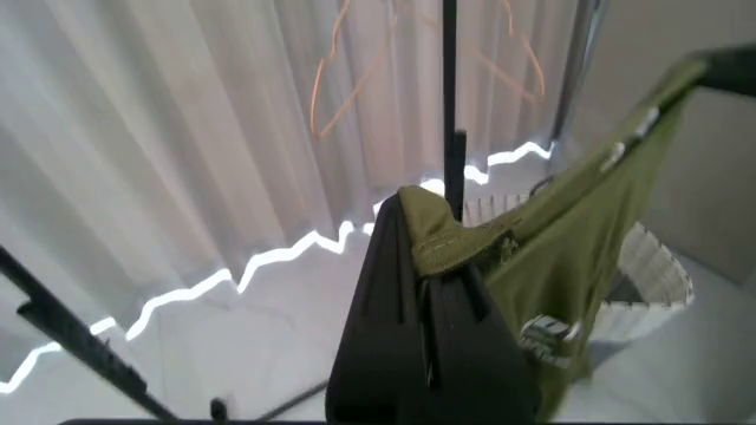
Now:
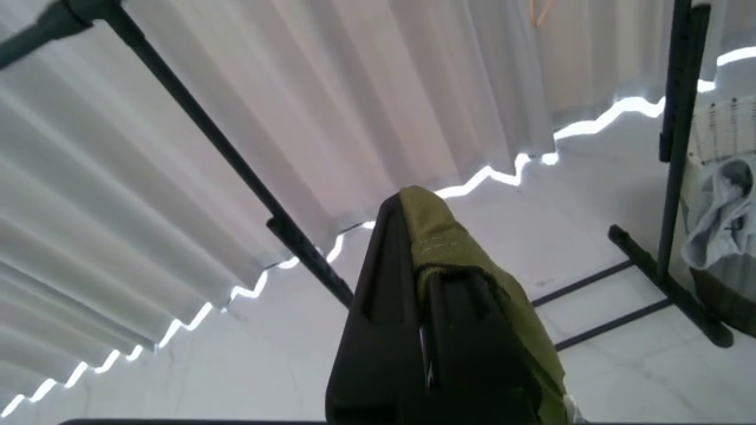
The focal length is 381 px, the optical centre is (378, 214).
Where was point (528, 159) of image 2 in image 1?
[351, 228]
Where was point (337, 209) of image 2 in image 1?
[145, 274]
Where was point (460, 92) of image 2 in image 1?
[287, 161]
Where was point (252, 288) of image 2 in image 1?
[7, 381]
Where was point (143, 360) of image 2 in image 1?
out of view
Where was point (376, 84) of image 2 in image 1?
[198, 143]
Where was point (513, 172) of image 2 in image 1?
[336, 240]
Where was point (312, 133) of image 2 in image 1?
[116, 188]
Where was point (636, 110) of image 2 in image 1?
[437, 190]
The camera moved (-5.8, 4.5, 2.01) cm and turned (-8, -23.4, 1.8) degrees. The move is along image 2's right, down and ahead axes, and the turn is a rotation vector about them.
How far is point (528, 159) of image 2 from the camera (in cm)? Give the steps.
Match in image 1: (351, 228)
Lens distortion: small
Corrected for the turn = (351, 228) rotated by (8, 23.4, -1.8) degrees = (512, 171)
Disparity in x = 512 - 528 = -16 px
Pixels from centre = 512 - 378 = 134 px
Depth = (focal length * move right - pixels from centre * move ahead) / disparity = (381 * (-5.8) - 134 * 2.01) / (-16) = (-2209.8 - 269.34) / (-16) = -2479.14 / (-16) = 154.9 cm
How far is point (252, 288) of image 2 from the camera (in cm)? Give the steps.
Match in image 1: (7, 381)
Lens distortion: small
Corrected for the turn = (7, 381) rotated by (8, 23.4, -1.8) degrees = (244, 297)
Disparity in y = 297 - 288 = 9 px, too small to triangulate
Estimated depth: about 167.9 cm
